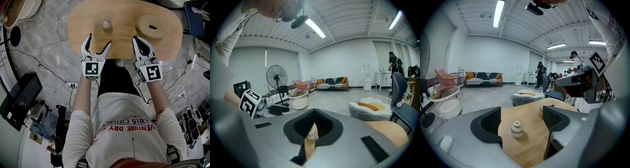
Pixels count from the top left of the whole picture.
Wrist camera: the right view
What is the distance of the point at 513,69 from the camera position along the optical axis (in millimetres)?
3065

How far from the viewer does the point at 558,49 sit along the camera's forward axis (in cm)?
268.9

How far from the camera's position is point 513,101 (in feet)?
3.208

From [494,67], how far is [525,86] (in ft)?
6.812

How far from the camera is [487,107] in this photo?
2.854 ft

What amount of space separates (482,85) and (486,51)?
1.811 m

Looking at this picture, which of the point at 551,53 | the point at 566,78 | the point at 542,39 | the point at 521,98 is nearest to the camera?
the point at 566,78

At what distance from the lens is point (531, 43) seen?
270.2 cm

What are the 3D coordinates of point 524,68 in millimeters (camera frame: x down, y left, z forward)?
(-1120, -26, 3436)

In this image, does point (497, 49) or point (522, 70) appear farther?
point (522, 70)

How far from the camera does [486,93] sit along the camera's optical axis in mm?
1452

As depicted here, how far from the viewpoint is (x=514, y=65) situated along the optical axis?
3.022m

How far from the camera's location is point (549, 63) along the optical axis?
4.835 m

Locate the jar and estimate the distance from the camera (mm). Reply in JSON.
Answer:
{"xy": [517, 127], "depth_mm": 185}

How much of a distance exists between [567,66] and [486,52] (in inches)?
300.17

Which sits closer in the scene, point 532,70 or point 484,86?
point 484,86

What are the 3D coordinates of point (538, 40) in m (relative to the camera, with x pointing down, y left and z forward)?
(-2.432, -0.813, 2.200)

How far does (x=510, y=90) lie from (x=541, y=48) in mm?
3920
